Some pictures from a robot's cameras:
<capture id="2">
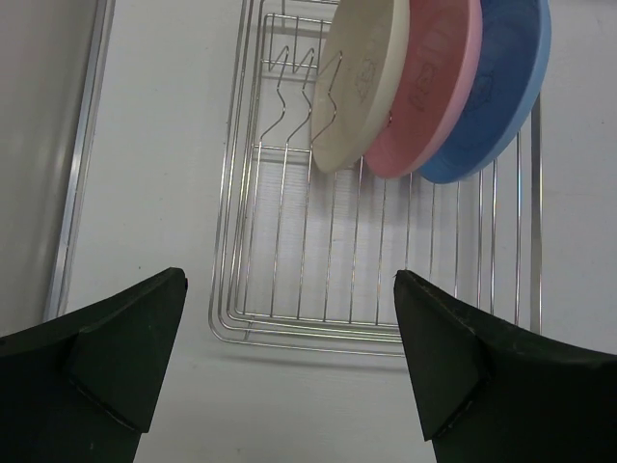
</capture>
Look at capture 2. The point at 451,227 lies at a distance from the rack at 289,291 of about 21 cm.
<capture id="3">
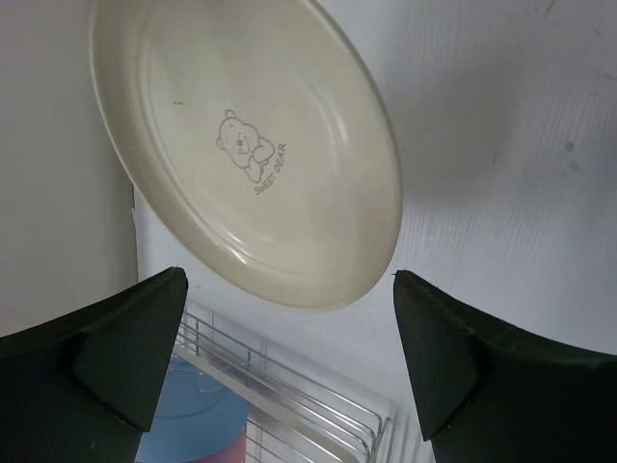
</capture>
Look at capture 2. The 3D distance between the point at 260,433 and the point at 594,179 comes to 52 cm.
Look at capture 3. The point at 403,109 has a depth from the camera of 35 cm.
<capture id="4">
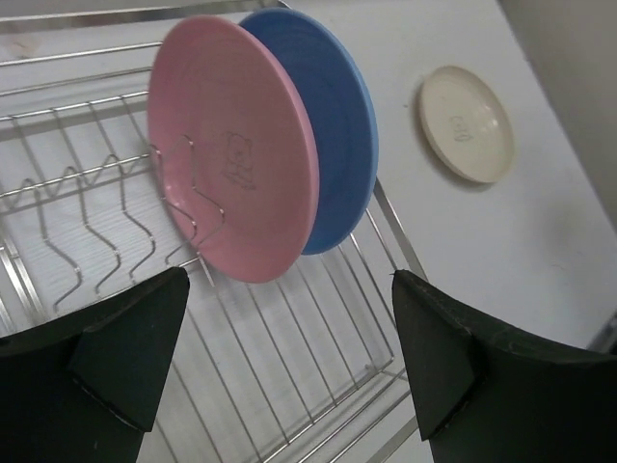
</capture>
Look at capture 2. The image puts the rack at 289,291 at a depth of 45 cm.
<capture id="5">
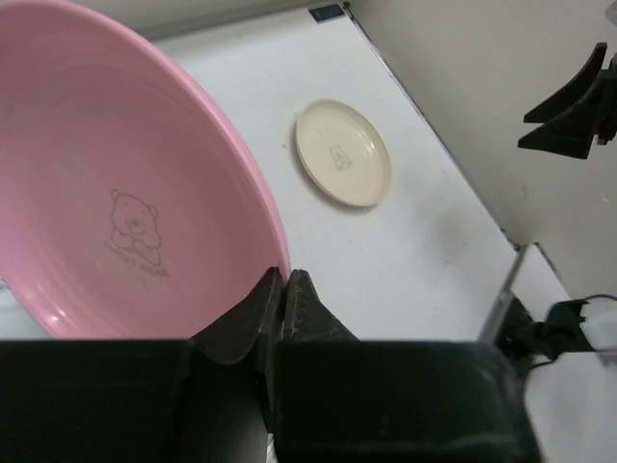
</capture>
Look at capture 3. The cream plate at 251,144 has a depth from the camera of 21 cm.
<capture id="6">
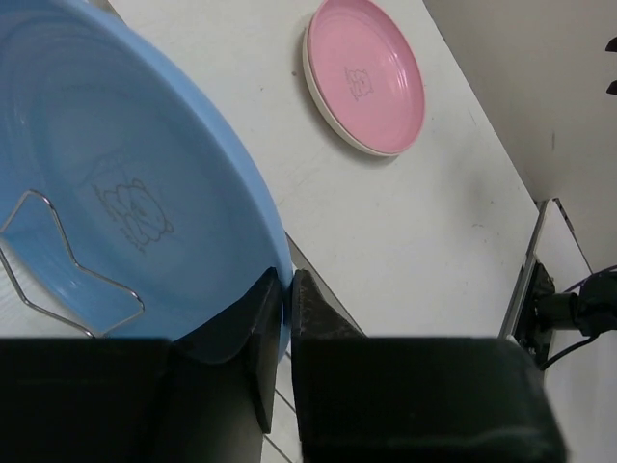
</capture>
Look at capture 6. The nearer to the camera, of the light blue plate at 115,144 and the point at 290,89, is the light blue plate at 115,144.
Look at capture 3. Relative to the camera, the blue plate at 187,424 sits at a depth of 42 cm.
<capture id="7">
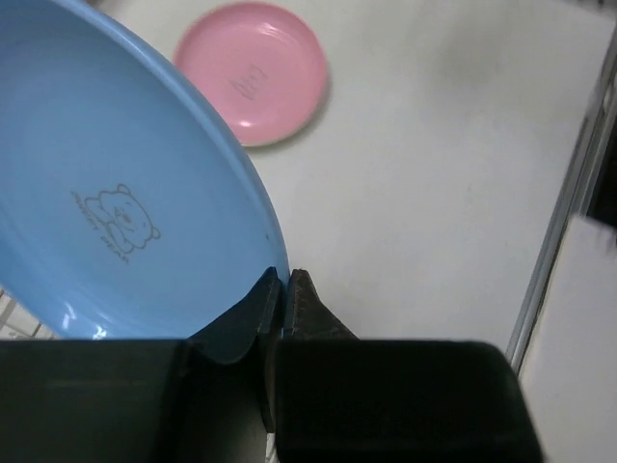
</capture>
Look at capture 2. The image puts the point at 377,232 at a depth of 46 cm.
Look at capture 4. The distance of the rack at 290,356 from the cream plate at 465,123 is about 47 cm.
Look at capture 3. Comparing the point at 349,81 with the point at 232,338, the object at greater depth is the point at 232,338.
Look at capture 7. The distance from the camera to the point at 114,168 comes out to 17 cm.
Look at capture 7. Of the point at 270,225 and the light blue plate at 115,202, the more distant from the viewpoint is the light blue plate at 115,202.
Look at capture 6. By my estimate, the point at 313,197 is 40 cm from the camera.
